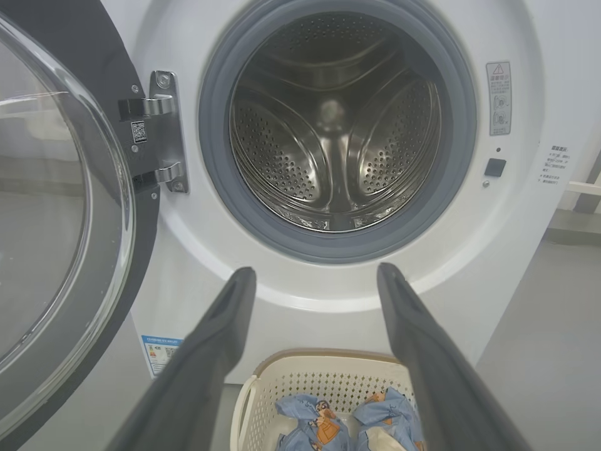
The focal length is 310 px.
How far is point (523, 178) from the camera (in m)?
0.381
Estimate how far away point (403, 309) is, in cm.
8.4
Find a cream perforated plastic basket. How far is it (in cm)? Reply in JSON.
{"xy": [340, 376], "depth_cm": 53.0}
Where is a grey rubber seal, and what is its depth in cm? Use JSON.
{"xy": [362, 245], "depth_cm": 44.2}
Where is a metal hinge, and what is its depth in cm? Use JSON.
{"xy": [156, 108], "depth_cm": 32.6}
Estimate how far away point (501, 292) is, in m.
0.463
